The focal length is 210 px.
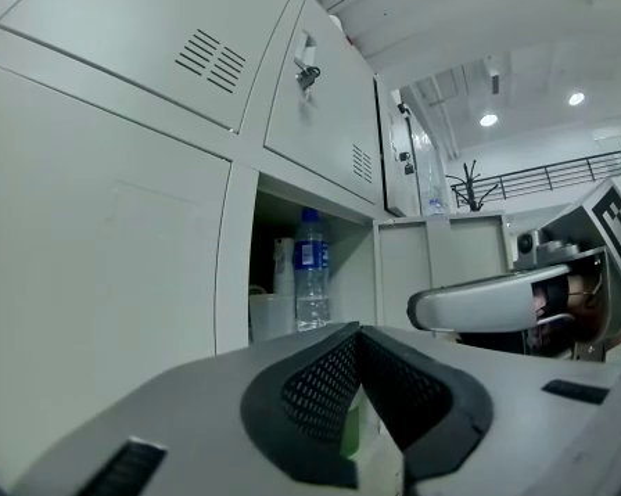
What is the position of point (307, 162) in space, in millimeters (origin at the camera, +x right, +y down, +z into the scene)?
(-7, -108, 257)

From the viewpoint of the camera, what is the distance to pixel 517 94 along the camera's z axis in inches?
89.12

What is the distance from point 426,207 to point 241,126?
2.101ft

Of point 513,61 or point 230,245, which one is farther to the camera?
point 513,61

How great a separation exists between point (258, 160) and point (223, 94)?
7.5 cm

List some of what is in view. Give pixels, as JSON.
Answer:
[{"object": "water bottle", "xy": [313, 273]}]

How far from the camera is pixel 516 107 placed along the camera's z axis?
254.8cm

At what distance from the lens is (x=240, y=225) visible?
192 mm

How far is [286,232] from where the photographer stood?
1.707 feet

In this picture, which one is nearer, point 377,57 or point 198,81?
point 198,81

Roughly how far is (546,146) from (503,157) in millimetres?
1236

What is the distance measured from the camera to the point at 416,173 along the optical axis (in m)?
0.629

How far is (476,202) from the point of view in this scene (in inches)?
43.82

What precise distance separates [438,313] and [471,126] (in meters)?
6.004

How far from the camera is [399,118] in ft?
1.849

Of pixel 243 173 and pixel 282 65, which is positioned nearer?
pixel 243 173

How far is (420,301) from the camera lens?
10.5cm

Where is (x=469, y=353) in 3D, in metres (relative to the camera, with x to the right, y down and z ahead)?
(0.056, 0.042, 0.061)
